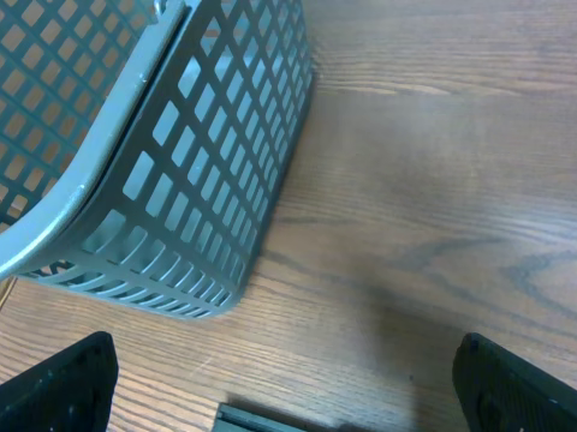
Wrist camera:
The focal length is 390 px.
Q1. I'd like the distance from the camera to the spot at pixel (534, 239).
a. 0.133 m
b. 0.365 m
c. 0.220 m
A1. b. 0.365 m

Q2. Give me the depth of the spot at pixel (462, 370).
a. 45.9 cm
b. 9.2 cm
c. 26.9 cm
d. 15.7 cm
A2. b. 9.2 cm

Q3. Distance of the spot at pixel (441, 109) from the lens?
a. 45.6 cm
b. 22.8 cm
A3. a. 45.6 cm

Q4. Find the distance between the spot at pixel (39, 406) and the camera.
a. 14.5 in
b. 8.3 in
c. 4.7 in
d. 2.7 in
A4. d. 2.7 in

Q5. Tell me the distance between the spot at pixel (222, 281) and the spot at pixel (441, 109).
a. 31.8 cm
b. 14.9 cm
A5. a. 31.8 cm

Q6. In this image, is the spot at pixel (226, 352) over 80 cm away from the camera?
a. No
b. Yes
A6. a. No

